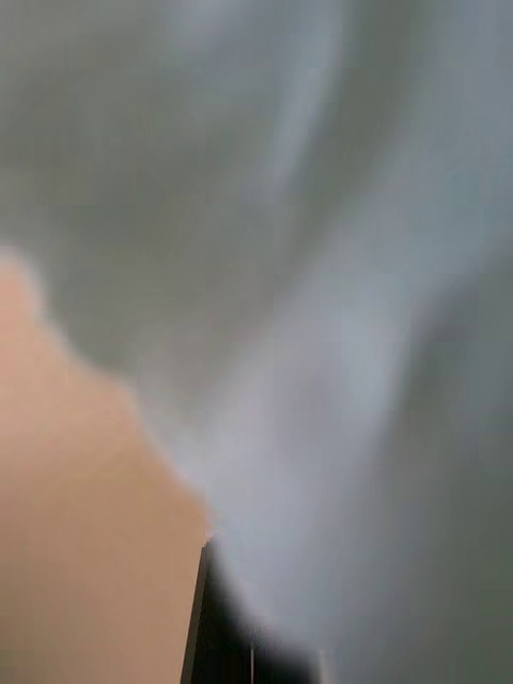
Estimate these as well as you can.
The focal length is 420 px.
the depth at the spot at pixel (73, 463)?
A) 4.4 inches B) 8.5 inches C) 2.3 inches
B)
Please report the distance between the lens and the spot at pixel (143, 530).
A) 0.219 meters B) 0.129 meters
A)
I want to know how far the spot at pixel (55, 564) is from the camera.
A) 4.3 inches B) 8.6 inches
B)
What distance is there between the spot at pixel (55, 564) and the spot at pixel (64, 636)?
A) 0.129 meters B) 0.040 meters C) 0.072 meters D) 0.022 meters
B)
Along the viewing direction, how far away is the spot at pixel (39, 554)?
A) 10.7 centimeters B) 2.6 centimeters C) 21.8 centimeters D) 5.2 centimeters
C)
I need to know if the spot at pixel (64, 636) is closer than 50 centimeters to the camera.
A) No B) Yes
B)
